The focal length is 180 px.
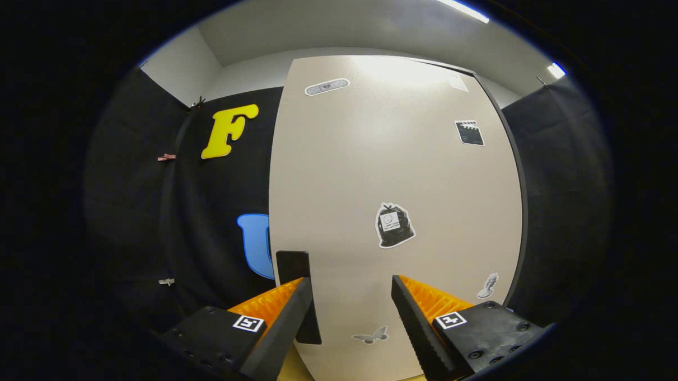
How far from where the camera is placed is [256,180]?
0.617 meters

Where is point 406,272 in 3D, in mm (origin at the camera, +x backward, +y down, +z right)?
(-180, 107, 76)

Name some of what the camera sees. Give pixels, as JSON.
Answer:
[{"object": "black bag", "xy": [393, 225]}, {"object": "clapperboard", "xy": [470, 132]}, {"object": "butterfly", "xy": [371, 339]}, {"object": "plaster", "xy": [326, 86]}, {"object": "door", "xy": [391, 160]}]

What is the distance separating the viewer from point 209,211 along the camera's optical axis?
22.73 inches

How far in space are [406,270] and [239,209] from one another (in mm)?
598

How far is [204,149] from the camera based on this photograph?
2.078ft

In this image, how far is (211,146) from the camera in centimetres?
63.9

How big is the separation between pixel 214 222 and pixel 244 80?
0.937m

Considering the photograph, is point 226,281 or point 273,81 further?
point 273,81

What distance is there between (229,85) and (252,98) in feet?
1.235

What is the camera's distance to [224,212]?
0.583 meters

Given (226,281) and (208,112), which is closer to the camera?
(226,281)

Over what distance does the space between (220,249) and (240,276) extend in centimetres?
13.8

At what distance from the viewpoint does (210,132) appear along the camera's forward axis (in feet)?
2.144

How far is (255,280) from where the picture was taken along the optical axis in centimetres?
53.5

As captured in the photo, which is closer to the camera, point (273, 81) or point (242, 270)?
point (242, 270)

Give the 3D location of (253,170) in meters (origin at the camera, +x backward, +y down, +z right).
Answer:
(-0.626, -0.086, -0.315)

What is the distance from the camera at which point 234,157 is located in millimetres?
635
